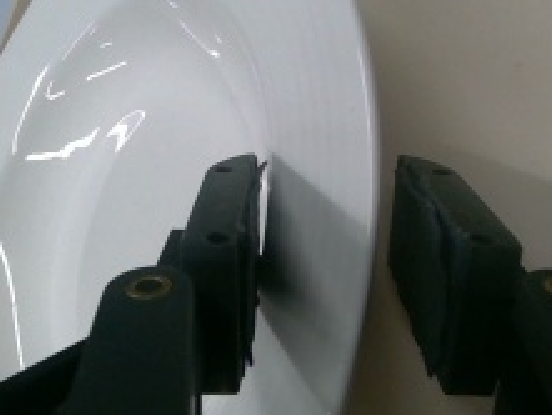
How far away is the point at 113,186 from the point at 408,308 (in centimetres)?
13.3

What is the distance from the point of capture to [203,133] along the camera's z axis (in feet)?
0.528

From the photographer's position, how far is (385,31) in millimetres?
128

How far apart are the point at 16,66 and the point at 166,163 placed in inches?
3.38

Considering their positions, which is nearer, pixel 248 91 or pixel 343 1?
pixel 343 1

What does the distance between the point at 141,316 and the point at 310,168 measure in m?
0.038

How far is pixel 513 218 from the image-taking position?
98 mm

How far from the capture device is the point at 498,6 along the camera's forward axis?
0.354 ft

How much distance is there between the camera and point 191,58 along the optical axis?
0.542 ft

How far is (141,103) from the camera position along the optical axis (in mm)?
185

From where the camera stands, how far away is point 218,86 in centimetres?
15.5

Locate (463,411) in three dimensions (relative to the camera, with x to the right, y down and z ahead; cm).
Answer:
(3.3, 3.6, 9.7)

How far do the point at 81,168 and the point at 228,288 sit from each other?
0.144 metres

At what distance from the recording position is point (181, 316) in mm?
65

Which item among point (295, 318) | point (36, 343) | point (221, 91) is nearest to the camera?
point (295, 318)

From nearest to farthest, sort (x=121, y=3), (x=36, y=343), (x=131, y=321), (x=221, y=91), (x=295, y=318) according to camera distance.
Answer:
1. (x=131, y=321)
2. (x=295, y=318)
3. (x=221, y=91)
4. (x=121, y=3)
5. (x=36, y=343)

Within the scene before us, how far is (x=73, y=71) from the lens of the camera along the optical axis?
0.193 metres

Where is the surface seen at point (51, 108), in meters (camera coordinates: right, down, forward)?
(-0.083, -0.036, 0.199)

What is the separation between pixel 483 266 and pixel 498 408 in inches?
0.80

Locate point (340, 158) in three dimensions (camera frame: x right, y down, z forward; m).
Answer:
(0.010, -0.008, 0.085)

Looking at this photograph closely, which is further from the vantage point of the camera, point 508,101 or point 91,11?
point 91,11

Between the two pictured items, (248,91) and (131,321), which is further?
(248,91)
